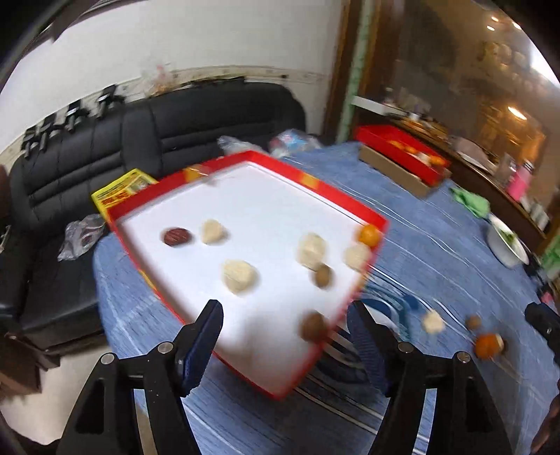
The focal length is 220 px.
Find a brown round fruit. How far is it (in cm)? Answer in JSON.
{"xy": [177, 236], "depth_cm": 20.3}
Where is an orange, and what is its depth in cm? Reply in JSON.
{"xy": [370, 236], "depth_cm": 24.3}
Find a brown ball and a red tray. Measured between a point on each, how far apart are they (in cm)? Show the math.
Brown ball: at (314, 329), depth ≈ 16.2 cm
Red tray: at (376, 136), depth ≈ 44.2 cm
Offset across the image ≈ 39.7 cm
Depth offset = 44.2 - 16.2 = 28.0 cm
Distance = sqrt(offset across the image^2 + depth offset^2) = sqrt(39.7^2 + 28.0^2) = 48.6 cm
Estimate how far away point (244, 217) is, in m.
0.261
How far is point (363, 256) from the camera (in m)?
0.225
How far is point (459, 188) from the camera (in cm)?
51.2
